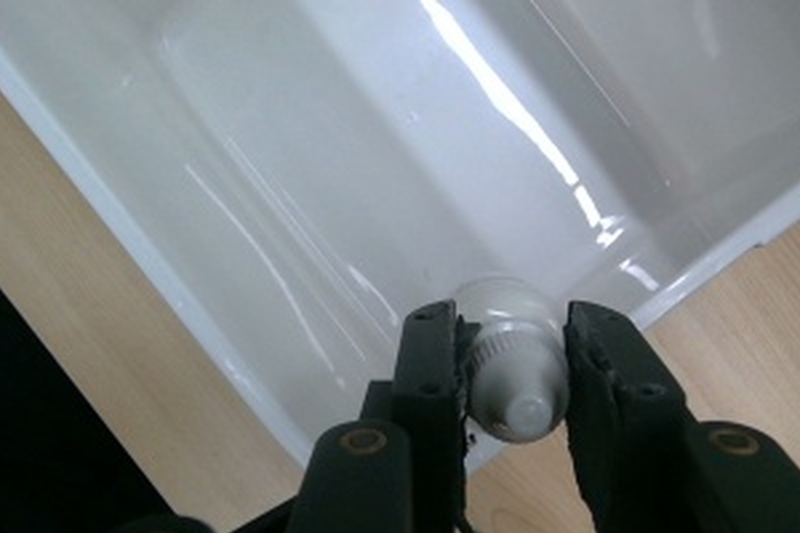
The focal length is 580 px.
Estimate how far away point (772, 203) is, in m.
0.143
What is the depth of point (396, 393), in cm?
7.8
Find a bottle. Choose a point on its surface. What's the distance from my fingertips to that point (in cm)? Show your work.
Where the fingertips would meet: pixel (511, 353), depth ≈ 11.2 cm
Bottle: pixel (510, 387), depth ≈ 9.3 cm
Ahead = object depth − fingertip depth = 9.3 − 11.2 = -1.9 cm
Right of the fingertips ≈ -0.2 cm
Down from the fingertips ≈ 0.5 cm
Total distance = √(ahead² + right² + down²) = √((-1.9)² + (-0.2)² + 0.5²) = 2.0 cm
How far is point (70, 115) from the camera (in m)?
0.157
